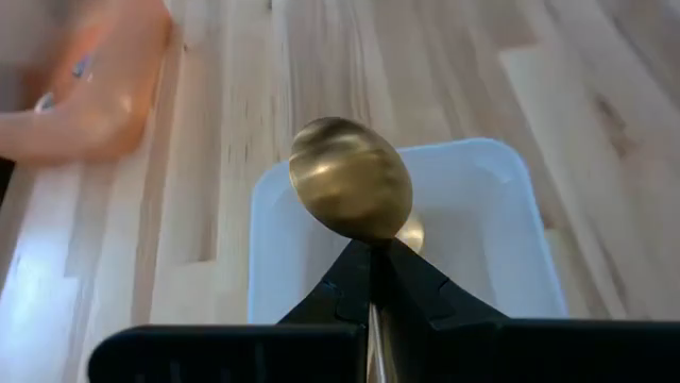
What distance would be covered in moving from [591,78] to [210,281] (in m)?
0.296

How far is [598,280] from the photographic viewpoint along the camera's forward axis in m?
0.187

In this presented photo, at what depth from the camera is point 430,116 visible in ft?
0.815

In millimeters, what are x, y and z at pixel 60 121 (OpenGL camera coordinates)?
(-191, 49, -231)

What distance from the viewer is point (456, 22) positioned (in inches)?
11.06

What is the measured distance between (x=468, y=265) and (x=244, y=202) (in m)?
0.153

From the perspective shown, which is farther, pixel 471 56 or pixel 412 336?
pixel 471 56

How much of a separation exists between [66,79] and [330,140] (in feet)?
1.195

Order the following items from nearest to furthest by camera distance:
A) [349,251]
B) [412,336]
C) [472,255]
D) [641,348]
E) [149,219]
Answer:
[641,348], [412,336], [349,251], [472,255], [149,219]

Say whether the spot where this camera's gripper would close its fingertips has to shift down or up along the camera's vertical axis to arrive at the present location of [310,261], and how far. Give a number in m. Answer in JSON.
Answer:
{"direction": "down", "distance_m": 0.023}

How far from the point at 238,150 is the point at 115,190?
0.101 metres

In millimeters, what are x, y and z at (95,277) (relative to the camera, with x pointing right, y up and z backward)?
(-171, -57, -236)

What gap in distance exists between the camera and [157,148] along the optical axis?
0.276m

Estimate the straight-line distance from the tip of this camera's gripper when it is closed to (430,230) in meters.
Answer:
0.113

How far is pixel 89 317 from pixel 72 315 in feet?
0.044

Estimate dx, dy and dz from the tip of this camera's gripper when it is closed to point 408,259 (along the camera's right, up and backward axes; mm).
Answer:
(7, 3, 23)

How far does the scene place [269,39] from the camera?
308 millimetres

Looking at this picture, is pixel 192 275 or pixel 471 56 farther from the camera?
pixel 471 56

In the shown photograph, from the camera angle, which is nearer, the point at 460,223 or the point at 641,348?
the point at 641,348

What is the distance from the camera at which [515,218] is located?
0.682ft

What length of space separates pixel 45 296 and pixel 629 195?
0.385 m

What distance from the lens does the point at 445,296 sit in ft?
0.220

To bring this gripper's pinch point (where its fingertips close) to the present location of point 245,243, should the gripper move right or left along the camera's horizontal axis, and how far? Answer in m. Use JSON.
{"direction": "left", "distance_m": 0.074}

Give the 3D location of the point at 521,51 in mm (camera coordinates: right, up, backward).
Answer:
(136, 109, -259)

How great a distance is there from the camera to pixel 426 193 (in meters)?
0.222

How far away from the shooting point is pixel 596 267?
0.623 feet

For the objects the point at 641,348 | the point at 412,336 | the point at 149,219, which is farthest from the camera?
the point at 149,219
